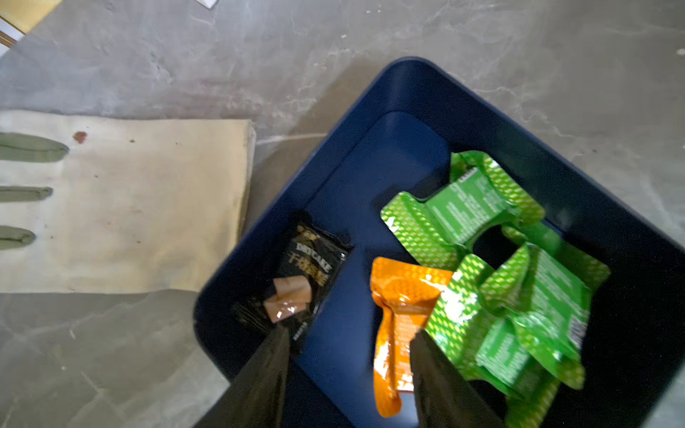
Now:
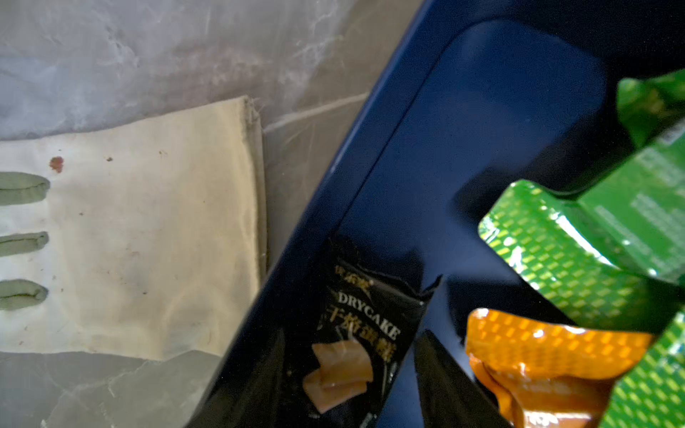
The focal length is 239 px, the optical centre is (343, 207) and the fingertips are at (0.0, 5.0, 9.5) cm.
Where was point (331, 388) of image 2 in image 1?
[283, 305]
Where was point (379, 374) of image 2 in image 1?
[315, 297]
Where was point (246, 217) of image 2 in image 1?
[235, 195]
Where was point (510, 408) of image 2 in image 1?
[390, 317]
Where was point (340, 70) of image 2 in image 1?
[311, 117]
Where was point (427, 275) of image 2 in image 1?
[352, 243]
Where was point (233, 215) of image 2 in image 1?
[225, 193]
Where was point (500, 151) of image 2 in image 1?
[400, 178]
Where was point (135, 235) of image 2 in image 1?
[140, 198]
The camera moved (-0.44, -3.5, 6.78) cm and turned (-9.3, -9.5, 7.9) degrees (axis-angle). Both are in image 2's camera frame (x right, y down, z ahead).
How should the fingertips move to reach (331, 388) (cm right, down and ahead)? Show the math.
Same point in image 1: (283, 305)
Lens distortion: small
With the camera's turn undone = (283, 305) rotated by (9.3, 9.5, -7.9) degrees = (336, 265)
Parallax in y = 265 - 388 = -123 px
Pixels from centre = 265 - 207 = 58 px
Depth = (focal length * move down - pixels from centre * move ahead) / parallax = (239 * (-3.5) - 58 * 6.78) / (-123) = (-836.5 - 393.24) / (-123) = -1229.74 / (-123) = 10.0 cm
Right of the camera ~ -0.5 cm
Down from the camera ~ 7.1 cm
From the fingertips = (right, down, depth) - fingertips = (-0.5, 7.1, 10.0) - (0.0, 5.0, 9.5) = (-0.5, 2.1, 0.5) cm
Would the fingertips close on that exact spot? no
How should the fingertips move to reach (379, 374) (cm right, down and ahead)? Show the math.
Same point in image 1: (315, 297)
Lens distortion: small
With the camera's turn undone = (315, 297) rotated by (9.3, 9.5, -7.9) degrees = (365, 255)
Parallax in y = 255 - 374 = -119 px
Pixels from centre = 255 - 207 = 48 px
Depth = (focal length * move down - pixels from centre * move ahead) / parallax = (239 * (-3.5) - 48 * 6.78) / (-119) = (-836.5 - 325.44) / (-119) = -1161.94 / (-119) = 9.8 cm
Right of the camera ~ 1.5 cm
Down from the camera ~ 6.4 cm
From the fingertips = (right, down, depth) - fingertips = (1.5, 6.4, 9.8) - (0.0, 5.0, 9.5) = (1.5, 1.4, 0.3) cm
Would the fingertips close on that exact spot? maybe
